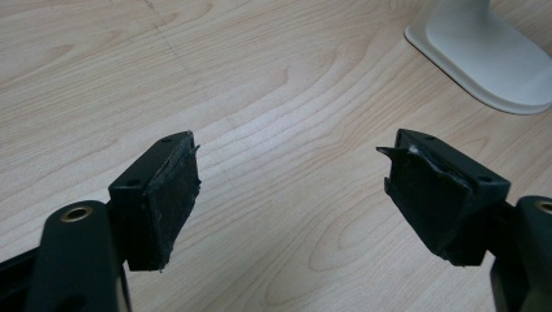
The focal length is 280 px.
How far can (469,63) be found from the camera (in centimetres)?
24.2

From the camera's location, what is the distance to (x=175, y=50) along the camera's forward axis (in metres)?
0.218

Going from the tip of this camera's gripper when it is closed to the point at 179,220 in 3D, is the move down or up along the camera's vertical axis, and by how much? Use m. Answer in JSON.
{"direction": "down", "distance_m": 0.025}

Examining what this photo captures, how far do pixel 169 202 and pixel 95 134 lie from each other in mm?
126

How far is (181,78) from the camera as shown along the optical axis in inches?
8.11

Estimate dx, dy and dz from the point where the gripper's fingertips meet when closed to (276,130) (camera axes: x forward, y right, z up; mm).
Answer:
(88, -4, 13)

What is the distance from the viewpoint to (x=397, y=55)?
251mm

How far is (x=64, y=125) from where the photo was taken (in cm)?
17.6

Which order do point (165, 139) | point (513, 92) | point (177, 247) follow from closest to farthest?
point (165, 139)
point (177, 247)
point (513, 92)

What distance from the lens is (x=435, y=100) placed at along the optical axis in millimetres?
231

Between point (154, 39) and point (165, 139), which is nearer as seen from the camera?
point (165, 139)

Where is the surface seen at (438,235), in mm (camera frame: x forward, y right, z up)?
(81, 47, -23)

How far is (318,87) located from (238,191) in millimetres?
105

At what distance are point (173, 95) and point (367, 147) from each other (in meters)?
0.142

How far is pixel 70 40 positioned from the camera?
0.208m

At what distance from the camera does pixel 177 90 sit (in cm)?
20.1

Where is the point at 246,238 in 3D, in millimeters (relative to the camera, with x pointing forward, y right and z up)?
(160, -17, -47)

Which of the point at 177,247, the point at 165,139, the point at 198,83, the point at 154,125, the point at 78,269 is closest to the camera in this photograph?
the point at 78,269

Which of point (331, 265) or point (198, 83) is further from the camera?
point (198, 83)

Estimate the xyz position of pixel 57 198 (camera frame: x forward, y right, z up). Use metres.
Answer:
(0.156, -0.121, -0.023)

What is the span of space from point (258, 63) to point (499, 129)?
0.659ft

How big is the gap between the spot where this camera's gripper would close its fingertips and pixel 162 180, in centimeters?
4.8

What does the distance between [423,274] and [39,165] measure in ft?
0.763

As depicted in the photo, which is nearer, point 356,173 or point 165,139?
point 165,139

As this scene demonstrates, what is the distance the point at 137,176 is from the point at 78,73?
0.169 meters

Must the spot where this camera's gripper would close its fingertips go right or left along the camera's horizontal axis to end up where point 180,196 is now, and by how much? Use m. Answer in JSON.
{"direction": "left", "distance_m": 0.036}

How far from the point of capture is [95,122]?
0.180m
